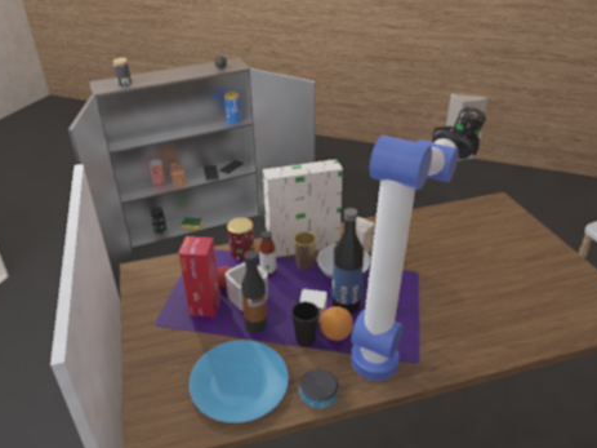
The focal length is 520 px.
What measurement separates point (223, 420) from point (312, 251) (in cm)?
54.5

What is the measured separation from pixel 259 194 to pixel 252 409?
1908mm

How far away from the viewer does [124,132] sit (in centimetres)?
263.7

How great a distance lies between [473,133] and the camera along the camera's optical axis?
1.392 metres

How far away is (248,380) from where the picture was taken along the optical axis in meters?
1.215

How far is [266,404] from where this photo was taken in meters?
1.152

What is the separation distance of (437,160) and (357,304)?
446 millimetres

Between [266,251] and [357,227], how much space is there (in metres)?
0.284

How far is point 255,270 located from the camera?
1.239 m

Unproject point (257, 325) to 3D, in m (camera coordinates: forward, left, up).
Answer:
(1.320, 0.104, -0.256)

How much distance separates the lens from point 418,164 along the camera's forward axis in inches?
36.45

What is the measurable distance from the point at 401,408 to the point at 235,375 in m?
1.009

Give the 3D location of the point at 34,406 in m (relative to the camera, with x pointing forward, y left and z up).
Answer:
(2.017, 1.031, -0.709)

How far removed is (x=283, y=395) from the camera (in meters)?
1.167

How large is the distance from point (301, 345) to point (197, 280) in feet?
0.993

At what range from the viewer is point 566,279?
1.495 m

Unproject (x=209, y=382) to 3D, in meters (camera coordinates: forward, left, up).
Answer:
(1.208, 0.205, -0.365)

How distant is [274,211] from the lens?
1485 mm
